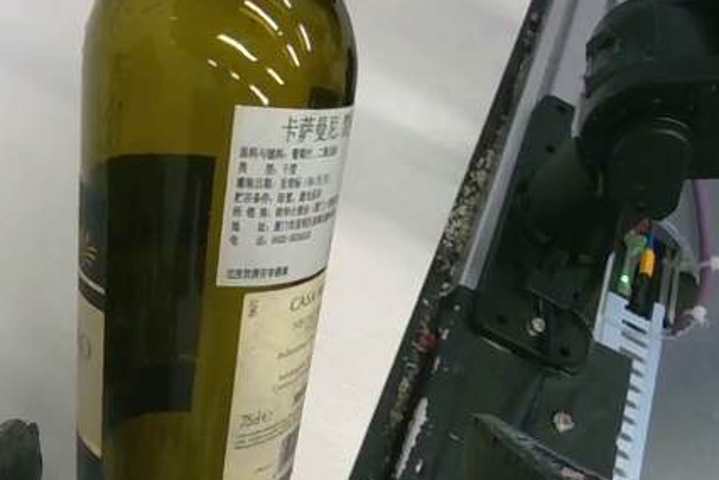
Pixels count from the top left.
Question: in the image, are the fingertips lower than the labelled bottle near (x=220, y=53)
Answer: Yes

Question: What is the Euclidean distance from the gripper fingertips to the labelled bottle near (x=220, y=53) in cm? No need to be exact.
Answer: Around 9 cm

